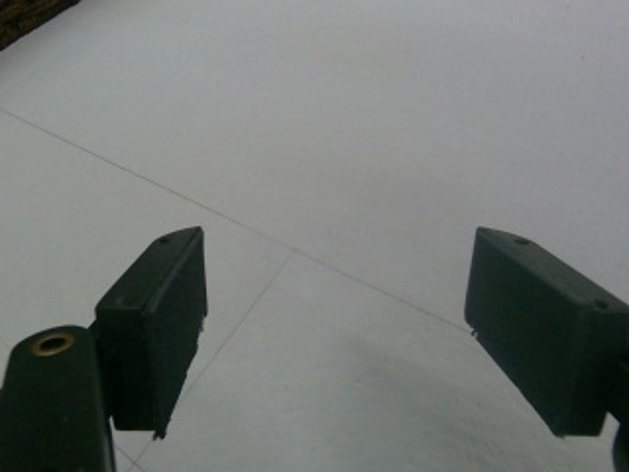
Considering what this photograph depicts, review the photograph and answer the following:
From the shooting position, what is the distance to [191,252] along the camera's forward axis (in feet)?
0.29

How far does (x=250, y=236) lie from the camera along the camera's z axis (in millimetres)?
180

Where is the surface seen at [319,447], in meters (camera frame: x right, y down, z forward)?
(0.001, 0.065, 0.131)

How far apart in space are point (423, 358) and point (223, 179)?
0.392 ft

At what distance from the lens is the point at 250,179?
19.9 centimetres

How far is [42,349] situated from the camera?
0.06 metres

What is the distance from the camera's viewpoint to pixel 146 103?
0.803 ft

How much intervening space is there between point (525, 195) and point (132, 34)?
0.28 meters

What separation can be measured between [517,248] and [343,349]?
0.254ft

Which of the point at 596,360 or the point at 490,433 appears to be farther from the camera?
the point at 490,433

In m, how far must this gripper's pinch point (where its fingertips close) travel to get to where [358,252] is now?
0.06

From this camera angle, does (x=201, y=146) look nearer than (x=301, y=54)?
Yes

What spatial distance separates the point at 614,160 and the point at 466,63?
0.09 m

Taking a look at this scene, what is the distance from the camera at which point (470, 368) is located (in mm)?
140

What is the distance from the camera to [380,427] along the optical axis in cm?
13.2

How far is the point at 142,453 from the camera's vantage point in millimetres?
136

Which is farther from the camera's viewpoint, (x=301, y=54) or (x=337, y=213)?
(x=301, y=54)

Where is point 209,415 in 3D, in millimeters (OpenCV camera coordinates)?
(-35, 60, 140)

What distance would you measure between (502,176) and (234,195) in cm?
11.7

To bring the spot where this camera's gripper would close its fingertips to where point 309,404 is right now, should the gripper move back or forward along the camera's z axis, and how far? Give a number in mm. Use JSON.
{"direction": "forward", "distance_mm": 26}

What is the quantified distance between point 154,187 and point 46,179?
0.07 m

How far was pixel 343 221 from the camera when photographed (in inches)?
7.07

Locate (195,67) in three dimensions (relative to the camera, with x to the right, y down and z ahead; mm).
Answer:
(-73, -104, 260)

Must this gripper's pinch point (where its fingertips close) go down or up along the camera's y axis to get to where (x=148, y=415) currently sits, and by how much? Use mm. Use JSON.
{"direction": "down", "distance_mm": 23}

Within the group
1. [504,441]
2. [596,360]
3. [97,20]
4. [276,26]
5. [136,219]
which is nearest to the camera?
[596,360]

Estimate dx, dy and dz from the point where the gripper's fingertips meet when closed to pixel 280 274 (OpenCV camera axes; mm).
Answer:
(-18, 9, 56)

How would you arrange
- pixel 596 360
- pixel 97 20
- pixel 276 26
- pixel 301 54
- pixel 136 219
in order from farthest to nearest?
pixel 97 20 > pixel 276 26 > pixel 301 54 > pixel 136 219 > pixel 596 360
